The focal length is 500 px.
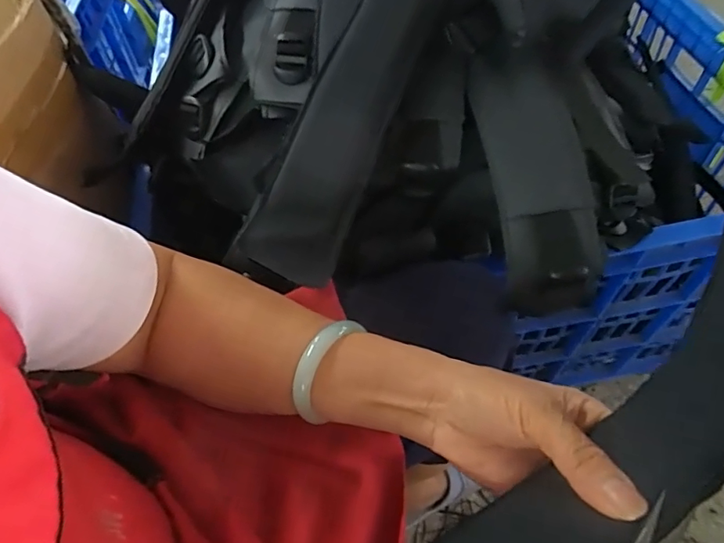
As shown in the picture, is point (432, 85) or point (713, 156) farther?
point (713, 156)

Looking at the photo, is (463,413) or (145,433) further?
(145,433)

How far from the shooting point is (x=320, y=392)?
0.312 metres

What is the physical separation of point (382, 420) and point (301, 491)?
0.308 feet

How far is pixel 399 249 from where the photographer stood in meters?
0.394

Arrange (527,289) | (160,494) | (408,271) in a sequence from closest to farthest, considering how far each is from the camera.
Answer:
1. (160,494)
2. (527,289)
3. (408,271)

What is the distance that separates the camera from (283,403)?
33.0 centimetres

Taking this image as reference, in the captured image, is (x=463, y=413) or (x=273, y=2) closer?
(x=463, y=413)

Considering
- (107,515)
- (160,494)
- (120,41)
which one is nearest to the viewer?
(107,515)

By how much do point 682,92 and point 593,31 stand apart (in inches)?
18.95

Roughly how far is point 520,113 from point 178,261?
0.281 metres

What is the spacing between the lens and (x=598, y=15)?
1.353ft

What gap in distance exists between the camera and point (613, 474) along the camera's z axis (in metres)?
0.227

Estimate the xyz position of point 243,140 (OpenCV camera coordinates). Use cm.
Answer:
(-10.3, -11.5, 44.0)

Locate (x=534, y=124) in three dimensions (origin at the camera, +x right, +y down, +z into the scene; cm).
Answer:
(13.6, -11.5, 39.4)

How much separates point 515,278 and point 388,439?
15.2 centimetres

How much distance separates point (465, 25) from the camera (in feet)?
1.283

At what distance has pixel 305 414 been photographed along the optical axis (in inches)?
12.76

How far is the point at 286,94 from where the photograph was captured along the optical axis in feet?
1.396

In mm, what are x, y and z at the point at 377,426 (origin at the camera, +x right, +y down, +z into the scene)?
(10, 97, 314)

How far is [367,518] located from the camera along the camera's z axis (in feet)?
1.222

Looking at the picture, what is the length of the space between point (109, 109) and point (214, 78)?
0.162 m

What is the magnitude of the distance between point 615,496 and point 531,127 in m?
0.274
